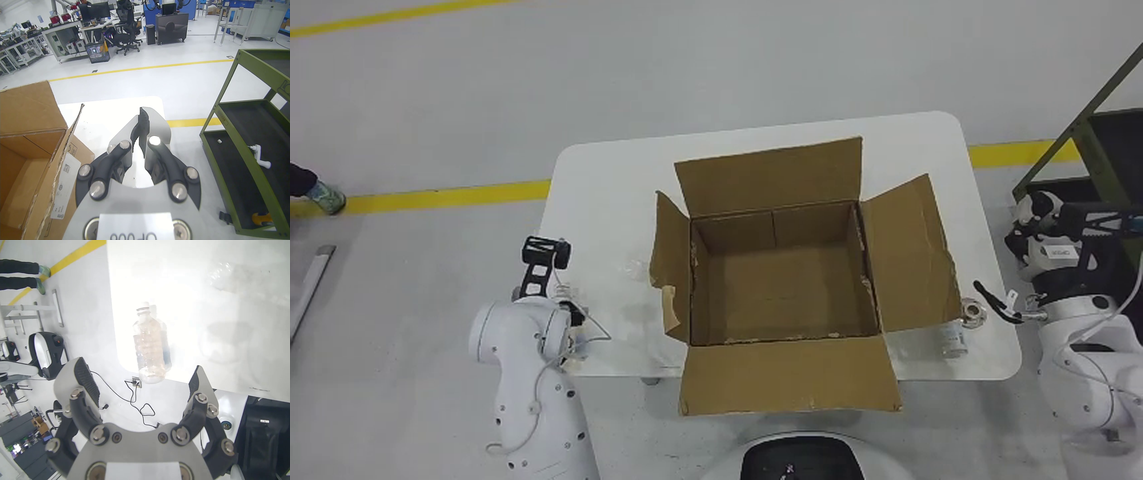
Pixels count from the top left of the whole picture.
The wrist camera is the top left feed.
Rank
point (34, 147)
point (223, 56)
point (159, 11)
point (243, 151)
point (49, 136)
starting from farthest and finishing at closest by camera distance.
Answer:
point (159, 11), point (223, 56), point (243, 151), point (34, 147), point (49, 136)

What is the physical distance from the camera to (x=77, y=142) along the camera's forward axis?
30.5cm

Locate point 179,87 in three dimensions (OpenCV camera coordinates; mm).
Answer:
(602, -447, 1633)

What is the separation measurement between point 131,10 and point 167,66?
6.023 ft

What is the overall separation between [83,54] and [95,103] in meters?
3.228

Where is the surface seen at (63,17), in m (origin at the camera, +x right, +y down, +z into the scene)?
(-2.192, -2.849, 2.877)

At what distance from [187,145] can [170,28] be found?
319.5cm

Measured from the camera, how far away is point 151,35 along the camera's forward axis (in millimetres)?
3078

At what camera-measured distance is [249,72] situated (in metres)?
1.698

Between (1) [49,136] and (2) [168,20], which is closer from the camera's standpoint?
(1) [49,136]

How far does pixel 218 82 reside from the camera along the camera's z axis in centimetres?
160.9

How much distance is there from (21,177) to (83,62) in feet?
10.644

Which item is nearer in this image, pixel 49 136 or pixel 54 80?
pixel 49 136

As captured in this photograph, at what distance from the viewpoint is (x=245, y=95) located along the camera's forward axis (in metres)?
1.343

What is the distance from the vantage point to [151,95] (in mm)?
1588

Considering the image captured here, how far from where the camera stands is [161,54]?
102.69 inches

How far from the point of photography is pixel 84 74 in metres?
2.374
